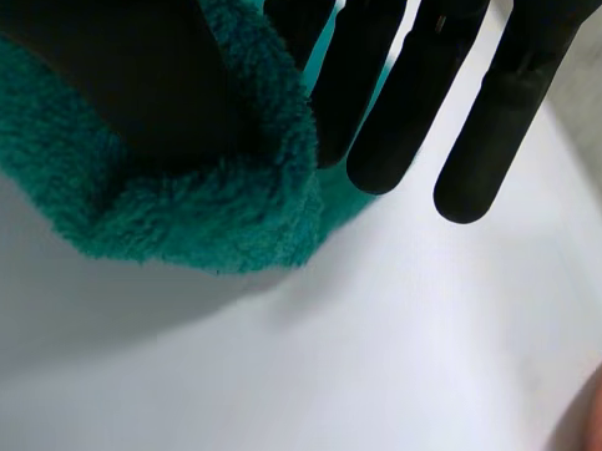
Operator: Is it the case that the surface at (49, 394) is closer to the camera than the surface at (577, 273)?
Robot: yes
Operator: how far away is the surface at (591, 26) from the camera in this shot
Answer in centimeters. Roughly is fine.
Robot: ~54cm
Operator: Checking: how far is the surface at (580, 292) from the surface at (49, 394), in centimeters? Roughly is fine.
Robot: ~40cm
Operator: how far between the surface at (570, 395) and the surface at (283, 354)
Answer in centimeters. Roughly is fine.
Robot: ~23cm
Operator: Say how far the surface at (231, 320) is from the surface at (577, 273). Answer in centimeters. Roughly is fine.
Robot: ~35cm
Operator: Which is more close to camera, the surface at (283, 354) or the surface at (570, 395)?
Robot: the surface at (283, 354)
